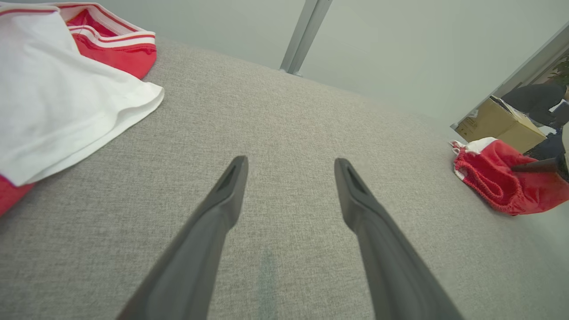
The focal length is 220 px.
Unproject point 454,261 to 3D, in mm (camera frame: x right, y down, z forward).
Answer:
(176, 111, 212)

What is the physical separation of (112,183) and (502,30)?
108.5 cm

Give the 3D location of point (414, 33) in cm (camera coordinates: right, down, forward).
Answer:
(40.5, -36.5, 64.3)

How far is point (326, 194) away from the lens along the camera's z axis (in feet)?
0.66

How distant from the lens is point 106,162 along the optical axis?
0.14 meters

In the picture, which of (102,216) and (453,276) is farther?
(453,276)

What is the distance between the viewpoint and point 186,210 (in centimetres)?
14.6

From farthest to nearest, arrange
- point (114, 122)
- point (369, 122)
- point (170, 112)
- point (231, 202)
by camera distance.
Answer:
point (369, 122) > point (170, 112) > point (114, 122) > point (231, 202)

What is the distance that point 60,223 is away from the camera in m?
0.12

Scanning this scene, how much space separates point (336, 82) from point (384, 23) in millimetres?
211

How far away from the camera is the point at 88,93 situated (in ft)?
0.52

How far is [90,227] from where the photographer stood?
0.392 feet

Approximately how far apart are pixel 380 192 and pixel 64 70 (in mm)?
296

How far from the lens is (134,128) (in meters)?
0.17

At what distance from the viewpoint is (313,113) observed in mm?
291

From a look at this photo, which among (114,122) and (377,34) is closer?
(114,122)

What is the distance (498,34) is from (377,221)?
1.01 meters
